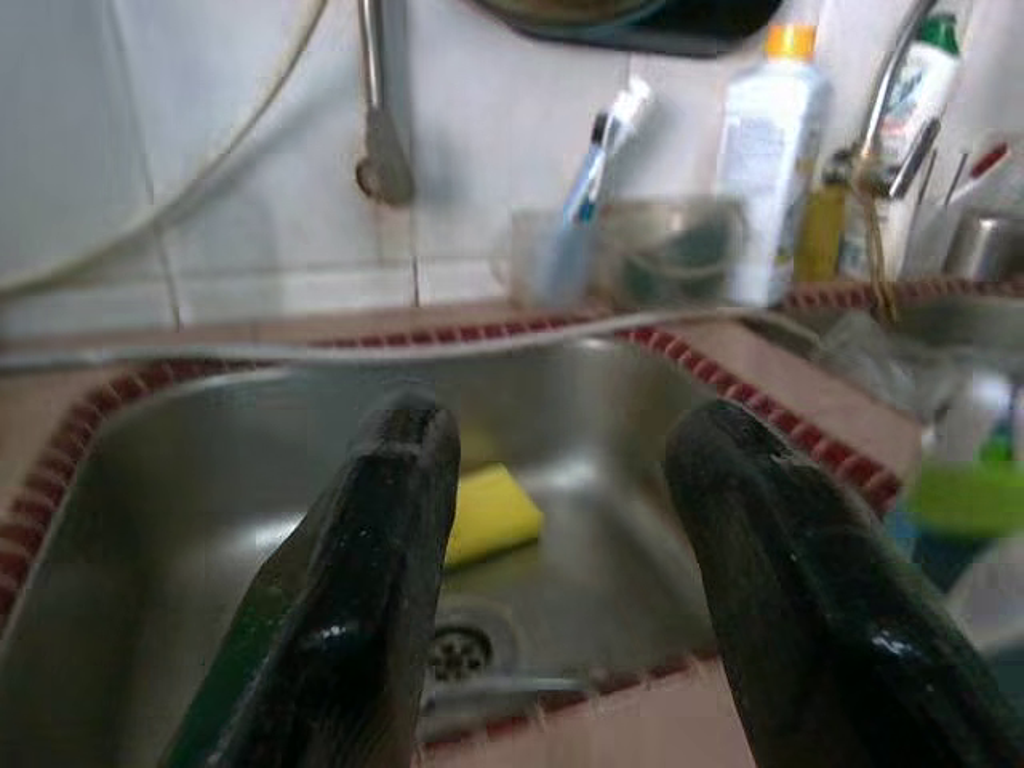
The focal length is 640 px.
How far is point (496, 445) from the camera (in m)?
0.54
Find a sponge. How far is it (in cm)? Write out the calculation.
Location: (500, 519)
Edge pixels: (470, 475), (497, 552)
Span in pixels = √((497 - 470)² + (552 - 475)²) = 82 px
Real span ≈ 6.9 cm
Distance = focal length · real span / span in pixels = 640 · 6.9 / 82 = 53.9 cm
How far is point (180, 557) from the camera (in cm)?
43.2
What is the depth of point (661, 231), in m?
0.50
